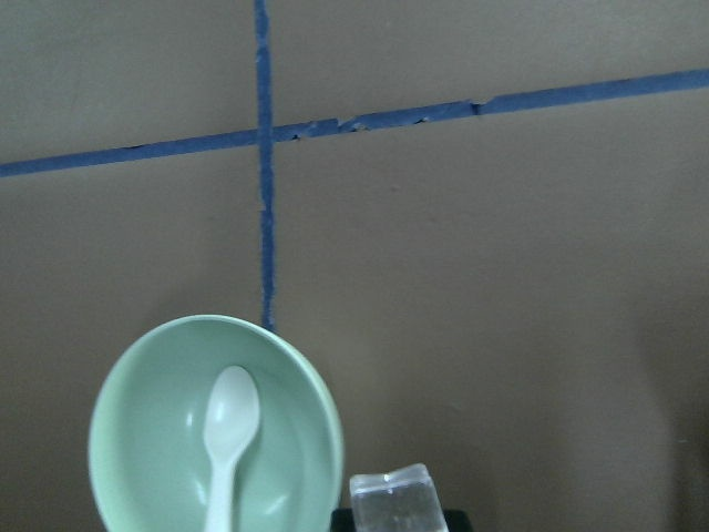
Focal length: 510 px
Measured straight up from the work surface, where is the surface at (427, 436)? It's 0.0 cm up.
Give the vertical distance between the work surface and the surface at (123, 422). Its height is 4.1 cm.
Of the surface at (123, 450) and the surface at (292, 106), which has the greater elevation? It's the surface at (123, 450).
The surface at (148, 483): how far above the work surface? Its height is 3.2 cm.
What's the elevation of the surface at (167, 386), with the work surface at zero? It's 2.7 cm up.
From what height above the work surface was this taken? It's 28.5 cm up.
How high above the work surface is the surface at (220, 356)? It's 2.3 cm up.
